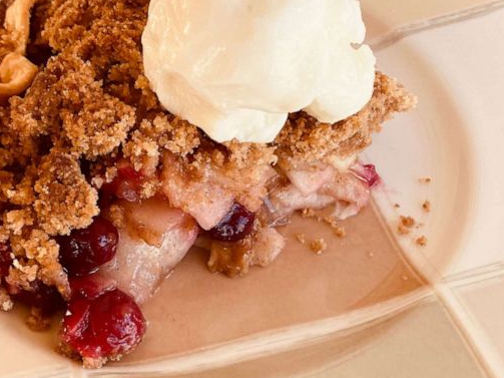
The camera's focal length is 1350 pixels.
Is distance camera to the dessert on plate smaller than 10 centimetres?
no
So how far away from us is the whipped cream dollop in this picture? Roughly is fine. Spell it out.
thirty centimetres
What distance separates the cranberry seen at column 102, row 325 from the camera? Roughly is fine. Spell it out.
thirty-two centimetres
